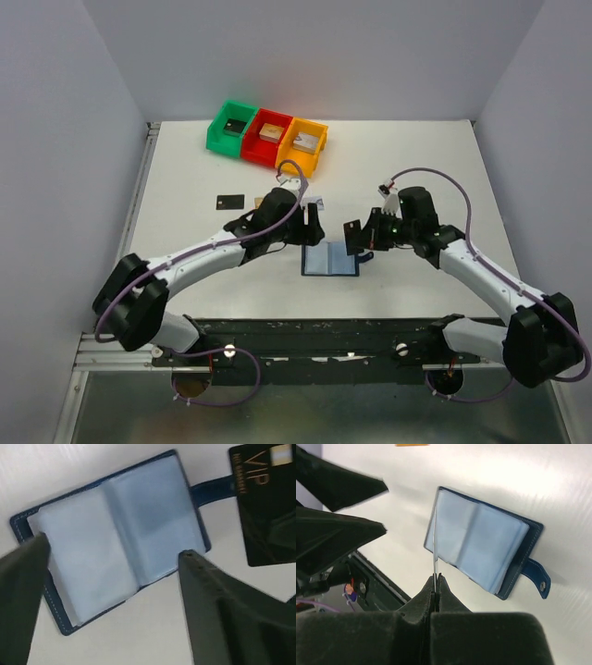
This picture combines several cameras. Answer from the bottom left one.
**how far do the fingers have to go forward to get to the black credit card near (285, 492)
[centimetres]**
4.0 cm

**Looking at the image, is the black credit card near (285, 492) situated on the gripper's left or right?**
right

